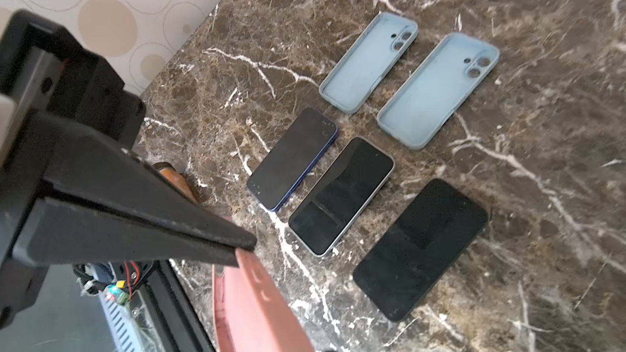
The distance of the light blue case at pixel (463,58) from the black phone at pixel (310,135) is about 21.6 cm.
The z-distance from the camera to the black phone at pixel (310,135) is 44.9 cm.
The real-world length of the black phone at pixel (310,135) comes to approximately 14.5 cm.
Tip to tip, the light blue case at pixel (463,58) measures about 15.6 cm.
